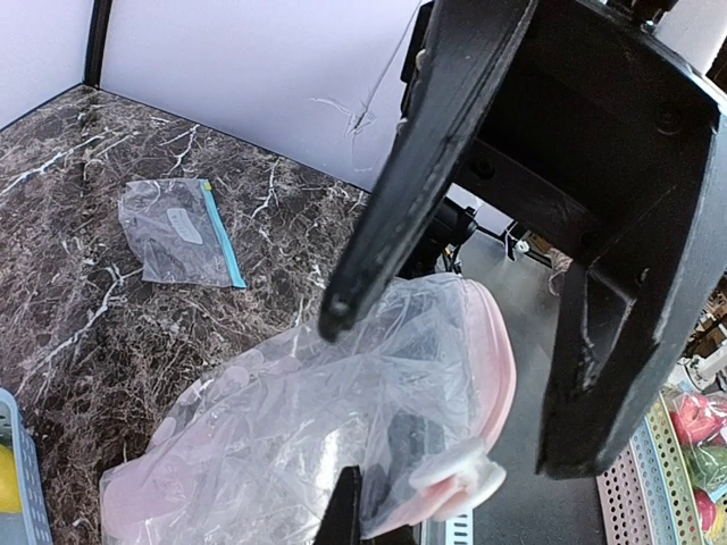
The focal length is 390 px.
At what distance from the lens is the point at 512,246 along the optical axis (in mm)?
828

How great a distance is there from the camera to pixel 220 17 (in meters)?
0.59

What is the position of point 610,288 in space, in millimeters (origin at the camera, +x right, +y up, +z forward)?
(68, -4, 88)

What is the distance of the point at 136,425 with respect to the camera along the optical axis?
0.30 meters

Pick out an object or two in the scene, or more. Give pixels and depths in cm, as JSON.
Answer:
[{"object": "smaller bag", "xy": [176, 233], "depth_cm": 45.7}]

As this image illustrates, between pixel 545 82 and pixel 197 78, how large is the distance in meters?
0.78

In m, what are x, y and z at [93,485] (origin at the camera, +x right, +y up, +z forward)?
(-0.220, -0.179, 0.245)

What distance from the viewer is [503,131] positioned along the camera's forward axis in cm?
9.8

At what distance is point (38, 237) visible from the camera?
0.36m

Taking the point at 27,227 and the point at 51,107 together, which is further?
the point at 51,107

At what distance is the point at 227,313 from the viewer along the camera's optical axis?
428mm

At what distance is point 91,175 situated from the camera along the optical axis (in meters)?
0.47

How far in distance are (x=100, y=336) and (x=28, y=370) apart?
0.283 feet

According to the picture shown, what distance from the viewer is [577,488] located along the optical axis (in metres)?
0.45

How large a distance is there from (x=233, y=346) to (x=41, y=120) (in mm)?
545

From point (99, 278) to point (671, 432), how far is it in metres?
0.76

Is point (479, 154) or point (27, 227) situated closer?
point (479, 154)

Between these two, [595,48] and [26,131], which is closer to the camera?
[595,48]
